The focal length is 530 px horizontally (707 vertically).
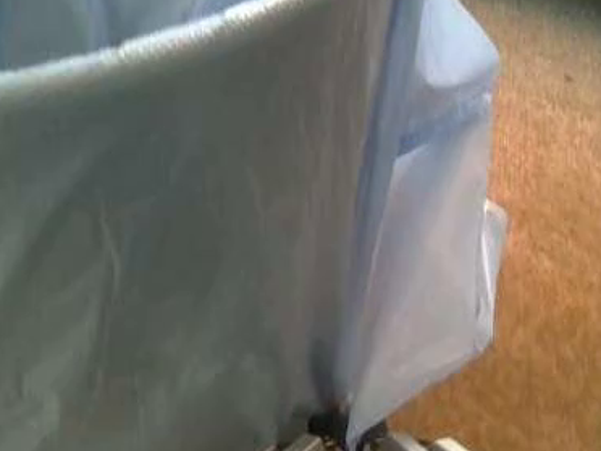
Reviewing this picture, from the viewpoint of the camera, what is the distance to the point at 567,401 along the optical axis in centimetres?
37.0

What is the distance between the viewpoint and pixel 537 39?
647 millimetres

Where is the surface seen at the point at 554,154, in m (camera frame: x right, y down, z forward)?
(0.257, -0.054, 0.527)

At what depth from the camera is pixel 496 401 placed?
1.193 ft

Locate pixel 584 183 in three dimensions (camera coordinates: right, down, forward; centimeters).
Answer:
(27.6, -3.0, 50.7)

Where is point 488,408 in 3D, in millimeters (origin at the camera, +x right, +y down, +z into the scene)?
(131, 96, 360)

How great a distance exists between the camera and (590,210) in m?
0.486

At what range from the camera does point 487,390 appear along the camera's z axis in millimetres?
367

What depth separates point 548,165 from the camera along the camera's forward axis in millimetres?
516

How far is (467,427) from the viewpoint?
35.0cm

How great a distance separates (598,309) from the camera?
42.1 centimetres

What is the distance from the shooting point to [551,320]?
16.10 inches
